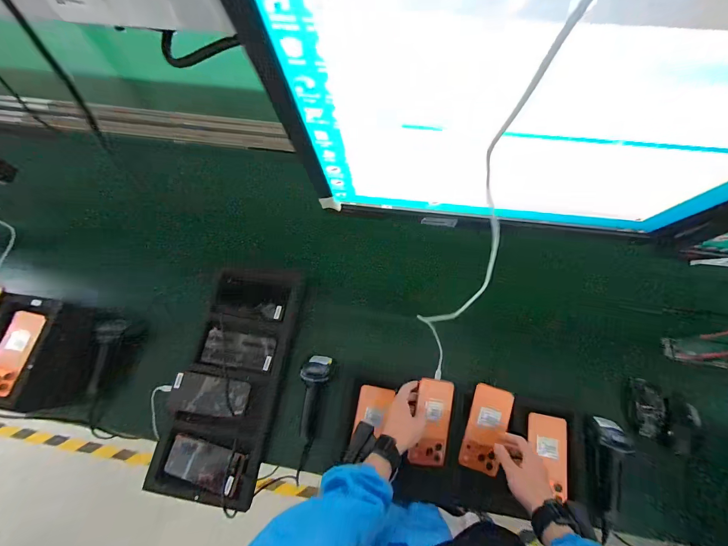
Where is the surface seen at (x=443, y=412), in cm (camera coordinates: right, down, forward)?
(16.2, 28.6, 67.4)

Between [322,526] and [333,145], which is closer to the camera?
[333,145]

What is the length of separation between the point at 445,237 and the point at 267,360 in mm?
494

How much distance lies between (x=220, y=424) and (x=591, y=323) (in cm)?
84.8

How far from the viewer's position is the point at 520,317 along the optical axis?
0.77 m

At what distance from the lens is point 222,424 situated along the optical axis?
0.72 metres

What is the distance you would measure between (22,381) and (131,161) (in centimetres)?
53.0

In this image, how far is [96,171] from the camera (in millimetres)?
726

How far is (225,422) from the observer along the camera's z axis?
718 millimetres

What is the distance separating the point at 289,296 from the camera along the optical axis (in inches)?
31.43

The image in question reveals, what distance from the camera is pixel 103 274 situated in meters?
0.83

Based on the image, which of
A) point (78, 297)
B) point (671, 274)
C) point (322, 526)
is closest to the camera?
point (322, 526)

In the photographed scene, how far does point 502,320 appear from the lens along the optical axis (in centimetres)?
77.6

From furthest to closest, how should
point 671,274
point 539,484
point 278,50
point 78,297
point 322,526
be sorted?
point 78,297, point 671,274, point 539,484, point 322,526, point 278,50

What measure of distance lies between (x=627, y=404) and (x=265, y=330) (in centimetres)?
80.3

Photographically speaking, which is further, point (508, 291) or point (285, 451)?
point (508, 291)

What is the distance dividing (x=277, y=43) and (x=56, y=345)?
2.968 ft

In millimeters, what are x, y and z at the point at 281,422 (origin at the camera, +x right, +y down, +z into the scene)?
(-175, 321, 712)

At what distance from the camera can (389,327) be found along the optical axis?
76.2 centimetres

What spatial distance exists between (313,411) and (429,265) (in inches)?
15.98

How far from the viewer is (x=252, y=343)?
2.562ft

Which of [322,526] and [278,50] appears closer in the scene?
[278,50]

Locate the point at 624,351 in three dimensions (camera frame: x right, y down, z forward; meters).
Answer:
(0.561, 0.170, 0.702)
